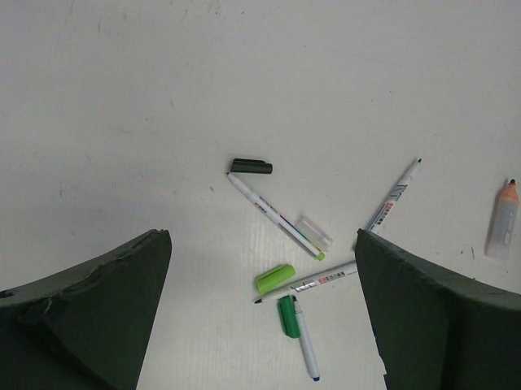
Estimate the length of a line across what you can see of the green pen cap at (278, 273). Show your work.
Physical size ~ 4.1 cm
Edge pixels: (256, 287), (291, 266)
Size in the image = sqrt((291 - 256)**2 + (287 - 266)**2) = 41 px
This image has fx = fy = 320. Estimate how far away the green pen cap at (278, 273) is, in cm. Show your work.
Distance from the camera = focal length * physical size / size in the image = 320 * 4.1 / 41 = 32.0 cm
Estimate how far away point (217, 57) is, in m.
0.322
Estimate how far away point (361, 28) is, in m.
0.365
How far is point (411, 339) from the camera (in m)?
0.092
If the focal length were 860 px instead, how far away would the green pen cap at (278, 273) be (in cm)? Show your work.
Distance from the camera = focal length * physical size / size in the image = 860 * 4.1 / 41 = 86.0 cm
